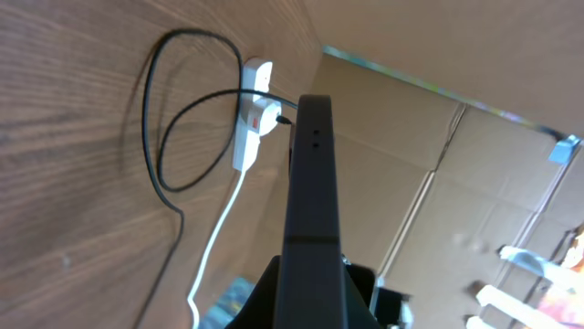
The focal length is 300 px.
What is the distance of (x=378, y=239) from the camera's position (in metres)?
0.957

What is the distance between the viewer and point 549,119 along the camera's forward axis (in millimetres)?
720

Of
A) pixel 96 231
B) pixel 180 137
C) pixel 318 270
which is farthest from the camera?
pixel 180 137

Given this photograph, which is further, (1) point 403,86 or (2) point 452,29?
(1) point 403,86

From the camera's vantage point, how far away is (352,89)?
92.5cm

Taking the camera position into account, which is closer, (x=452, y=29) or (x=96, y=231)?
(x=96, y=231)

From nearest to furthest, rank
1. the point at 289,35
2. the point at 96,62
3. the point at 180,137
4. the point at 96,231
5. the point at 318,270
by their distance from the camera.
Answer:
the point at 318,270, the point at 96,62, the point at 96,231, the point at 180,137, the point at 289,35

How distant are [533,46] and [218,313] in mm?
1149

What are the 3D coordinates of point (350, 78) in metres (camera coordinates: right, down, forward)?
(0.181, -0.271, 0.923)

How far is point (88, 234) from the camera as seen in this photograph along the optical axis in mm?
276

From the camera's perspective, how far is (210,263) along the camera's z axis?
0.665m

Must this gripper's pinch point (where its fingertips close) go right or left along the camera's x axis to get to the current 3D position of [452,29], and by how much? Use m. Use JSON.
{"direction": "right", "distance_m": 0.256}

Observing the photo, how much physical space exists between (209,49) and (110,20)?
0.458 feet

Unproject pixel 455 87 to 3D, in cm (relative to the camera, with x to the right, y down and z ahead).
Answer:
(41.9, -20.0, 75.8)

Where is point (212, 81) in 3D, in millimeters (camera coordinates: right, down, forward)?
(-103, -107, 379)

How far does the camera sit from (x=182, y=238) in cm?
48.0

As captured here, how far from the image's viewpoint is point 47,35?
0.593ft

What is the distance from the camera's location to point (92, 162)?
0.249 meters

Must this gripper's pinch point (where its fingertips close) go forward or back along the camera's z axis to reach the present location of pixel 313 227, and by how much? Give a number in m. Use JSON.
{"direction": "back", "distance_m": 0.018}

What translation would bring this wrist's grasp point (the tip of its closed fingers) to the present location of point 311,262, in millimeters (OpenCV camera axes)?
(5, -11, -26)

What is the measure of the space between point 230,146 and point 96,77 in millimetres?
301

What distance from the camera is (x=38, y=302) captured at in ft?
0.828

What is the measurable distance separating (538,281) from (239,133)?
0.978m

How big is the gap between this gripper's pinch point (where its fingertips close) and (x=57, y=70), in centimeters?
20.6

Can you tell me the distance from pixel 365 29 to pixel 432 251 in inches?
27.41

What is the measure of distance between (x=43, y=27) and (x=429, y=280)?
105.8cm
